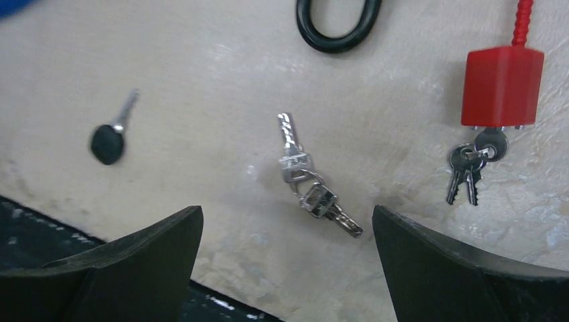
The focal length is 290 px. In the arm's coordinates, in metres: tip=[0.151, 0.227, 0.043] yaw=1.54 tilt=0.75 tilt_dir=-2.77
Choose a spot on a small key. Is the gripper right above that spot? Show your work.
Small key: at (295, 161)
Going straight down, the gripper lands at: (304, 201)
Gap right in the picture: about -0.006 m
Gap up in the picture: about 0.025 m
Picture right, in the arm's axes = (cos(yaw), sin(yaw)) = (cos(1.54), sin(1.54)) = (0.031, 1.000)
Picture up, in the arm's axes = (-sin(yaw), cos(yaw)) = (-1.000, 0.031)
Move = gap right * picture right + gap up * picture up = -0.006 * (0.031, 1.000) + 0.025 * (-1.000, 0.031) = (-0.025, -0.005) m
Goal = tip + move = (0.151, 0.227) + (-0.025, -0.005) = (0.126, 0.222) m
Length of the move = sqrt((-0.025)^2 + (-0.005)^2) = 0.025 m
Lined up (within 0.02 m)? 0.025 >= 0.02, so no
